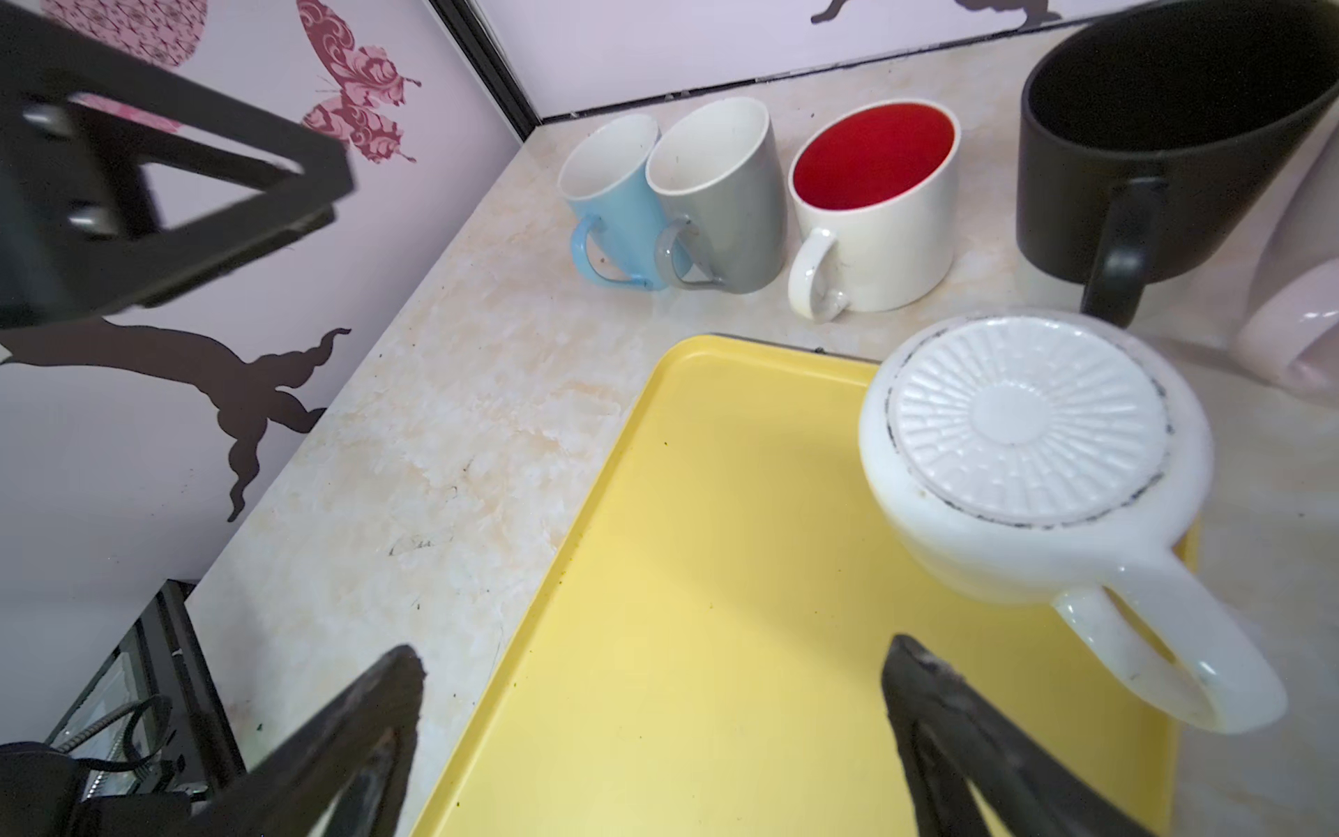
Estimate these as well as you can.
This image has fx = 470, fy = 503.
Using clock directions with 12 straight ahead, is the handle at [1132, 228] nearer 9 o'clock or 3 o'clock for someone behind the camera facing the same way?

3 o'clock

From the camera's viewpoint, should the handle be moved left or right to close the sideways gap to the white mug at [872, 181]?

Left

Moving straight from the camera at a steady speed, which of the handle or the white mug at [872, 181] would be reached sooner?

The handle

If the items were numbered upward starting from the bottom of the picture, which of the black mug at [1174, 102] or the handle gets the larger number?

The black mug

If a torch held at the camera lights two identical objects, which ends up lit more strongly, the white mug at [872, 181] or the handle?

The handle

